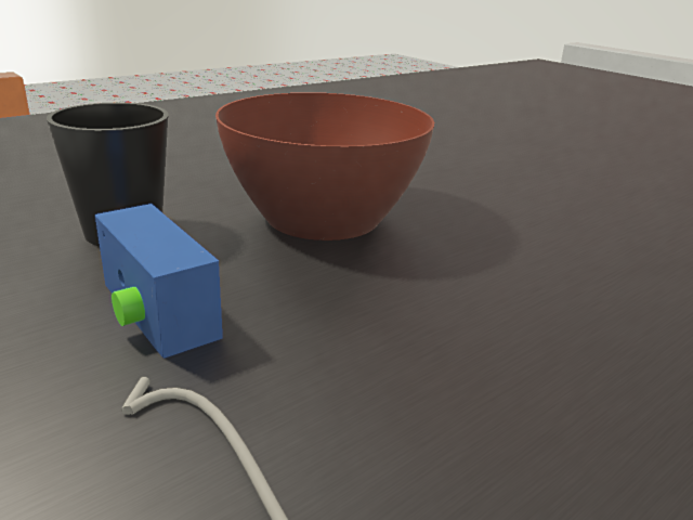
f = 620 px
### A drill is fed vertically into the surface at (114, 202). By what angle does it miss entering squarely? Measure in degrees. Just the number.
82

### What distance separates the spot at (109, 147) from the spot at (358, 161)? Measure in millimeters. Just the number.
156

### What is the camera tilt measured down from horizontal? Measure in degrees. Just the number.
27

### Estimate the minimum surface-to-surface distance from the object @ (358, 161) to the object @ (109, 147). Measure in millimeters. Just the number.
32

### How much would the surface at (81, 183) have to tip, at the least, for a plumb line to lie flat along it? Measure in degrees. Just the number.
8

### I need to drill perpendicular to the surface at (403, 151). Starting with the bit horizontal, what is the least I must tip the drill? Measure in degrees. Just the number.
7

